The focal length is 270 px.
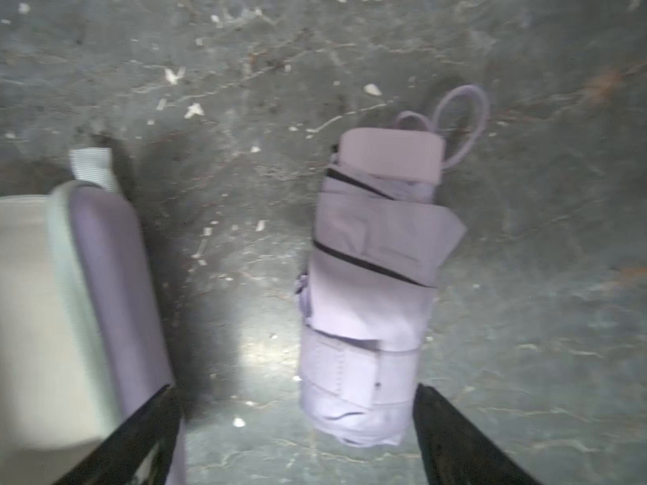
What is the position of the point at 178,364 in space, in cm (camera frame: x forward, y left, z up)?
(19.2, 10.7, -8.4)

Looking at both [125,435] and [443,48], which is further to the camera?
[443,48]

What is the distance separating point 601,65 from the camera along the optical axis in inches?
6.28

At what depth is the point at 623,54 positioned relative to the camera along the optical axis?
159mm

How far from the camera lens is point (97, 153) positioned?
176 millimetres

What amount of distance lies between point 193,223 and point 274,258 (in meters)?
0.060

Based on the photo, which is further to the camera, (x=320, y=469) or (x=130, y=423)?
(x=320, y=469)

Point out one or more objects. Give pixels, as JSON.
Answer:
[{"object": "folded lavender umbrella", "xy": [373, 294]}]

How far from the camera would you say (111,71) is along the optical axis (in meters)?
0.170

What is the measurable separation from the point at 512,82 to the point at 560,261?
0.100 meters

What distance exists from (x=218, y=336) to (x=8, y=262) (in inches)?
6.83

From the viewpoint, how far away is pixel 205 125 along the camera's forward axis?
171 millimetres

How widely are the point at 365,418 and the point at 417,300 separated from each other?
0.064m

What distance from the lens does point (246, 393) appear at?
0.192 m

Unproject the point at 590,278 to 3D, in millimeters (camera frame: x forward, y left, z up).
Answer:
(172, -155, -19)

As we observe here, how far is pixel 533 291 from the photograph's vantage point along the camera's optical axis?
17.5cm

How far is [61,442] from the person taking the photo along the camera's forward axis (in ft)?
0.668

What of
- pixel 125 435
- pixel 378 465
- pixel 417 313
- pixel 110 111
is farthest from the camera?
pixel 378 465
